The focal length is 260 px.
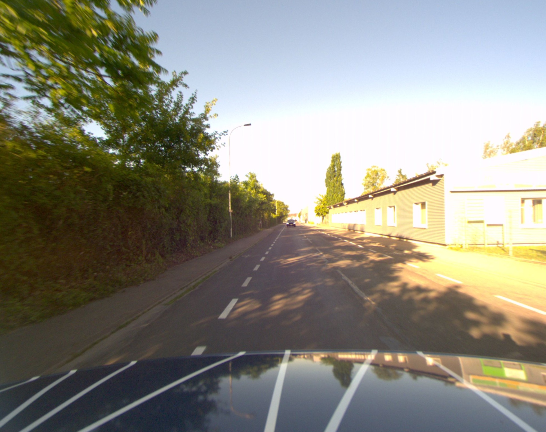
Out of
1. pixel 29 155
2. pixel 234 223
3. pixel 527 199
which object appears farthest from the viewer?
pixel 234 223

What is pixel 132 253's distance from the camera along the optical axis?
743cm

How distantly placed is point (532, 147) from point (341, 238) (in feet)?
182

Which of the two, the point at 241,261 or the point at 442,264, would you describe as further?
the point at 241,261

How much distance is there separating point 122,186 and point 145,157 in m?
2.39

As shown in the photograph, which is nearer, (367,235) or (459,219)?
(459,219)

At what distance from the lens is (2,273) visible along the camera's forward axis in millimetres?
4071

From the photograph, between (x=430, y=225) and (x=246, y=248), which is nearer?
(x=430, y=225)

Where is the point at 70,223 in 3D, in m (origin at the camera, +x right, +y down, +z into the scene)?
(-4.11, 0.16, 5.52)

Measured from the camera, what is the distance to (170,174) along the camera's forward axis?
1028 cm

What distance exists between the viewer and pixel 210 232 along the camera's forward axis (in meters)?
15.4

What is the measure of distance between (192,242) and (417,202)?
41.1 feet

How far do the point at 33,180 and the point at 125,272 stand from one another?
10.9ft

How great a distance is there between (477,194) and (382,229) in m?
8.87

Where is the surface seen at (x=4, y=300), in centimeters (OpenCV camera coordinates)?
(-421, 135, 431)

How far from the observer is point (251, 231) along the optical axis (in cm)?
2927

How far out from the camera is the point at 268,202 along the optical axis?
37.8 metres

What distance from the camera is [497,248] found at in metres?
11.6

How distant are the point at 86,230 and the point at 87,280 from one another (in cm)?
110

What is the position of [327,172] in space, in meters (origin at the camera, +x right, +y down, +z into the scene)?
(11.05, -8.53, 50.73)

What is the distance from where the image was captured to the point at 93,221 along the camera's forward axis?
632 centimetres

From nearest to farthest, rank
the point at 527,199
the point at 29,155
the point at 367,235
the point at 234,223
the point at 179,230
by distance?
1. the point at 29,155
2. the point at 179,230
3. the point at 527,199
4. the point at 234,223
5. the point at 367,235

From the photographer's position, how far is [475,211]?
37.0 feet
